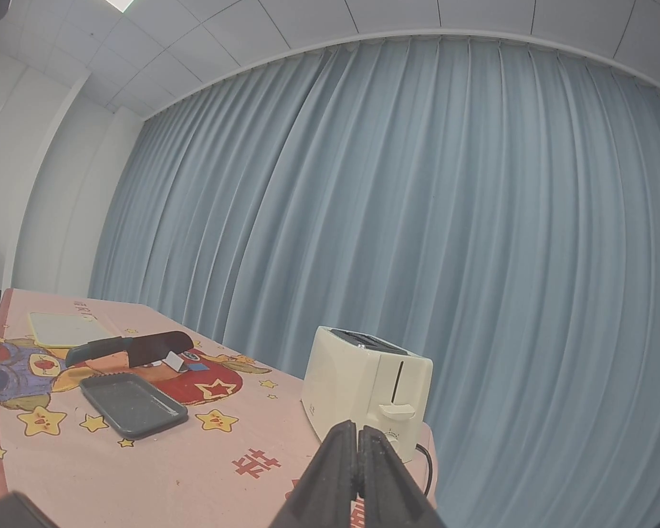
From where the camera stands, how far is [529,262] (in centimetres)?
81.3

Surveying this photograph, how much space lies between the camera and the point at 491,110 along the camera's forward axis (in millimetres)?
1030

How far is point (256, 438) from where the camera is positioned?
279 mm

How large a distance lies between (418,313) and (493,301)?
12.22 inches

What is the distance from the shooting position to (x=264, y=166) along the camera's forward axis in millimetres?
1508

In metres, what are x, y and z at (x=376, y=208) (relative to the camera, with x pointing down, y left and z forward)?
(-0.261, -0.212, 1.144)

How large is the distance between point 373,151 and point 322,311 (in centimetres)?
84.2

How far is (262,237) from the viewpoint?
137.2 centimetres

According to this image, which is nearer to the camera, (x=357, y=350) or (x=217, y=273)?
(x=357, y=350)

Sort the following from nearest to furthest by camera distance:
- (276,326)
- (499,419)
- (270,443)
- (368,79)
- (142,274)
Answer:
1. (270,443)
2. (499,419)
3. (276,326)
4. (368,79)
5. (142,274)

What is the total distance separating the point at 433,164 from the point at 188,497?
1334 millimetres

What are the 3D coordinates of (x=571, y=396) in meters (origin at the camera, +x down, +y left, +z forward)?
(0.487, -0.934, 0.597)

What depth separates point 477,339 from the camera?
2.680ft

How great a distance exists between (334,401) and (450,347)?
0.78 metres

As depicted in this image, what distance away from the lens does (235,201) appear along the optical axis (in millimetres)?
1545

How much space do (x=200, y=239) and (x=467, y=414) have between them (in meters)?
1.88

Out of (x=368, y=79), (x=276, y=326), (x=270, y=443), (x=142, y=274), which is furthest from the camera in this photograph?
(x=142, y=274)

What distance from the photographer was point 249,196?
1.51m

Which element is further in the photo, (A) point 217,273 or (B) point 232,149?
(B) point 232,149

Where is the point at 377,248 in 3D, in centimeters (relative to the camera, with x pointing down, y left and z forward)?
(-7.2, -21.0, 110.0)

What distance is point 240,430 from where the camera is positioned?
290 millimetres

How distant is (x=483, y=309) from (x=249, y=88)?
2.44 m

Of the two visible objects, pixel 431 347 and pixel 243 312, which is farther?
pixel 243 312
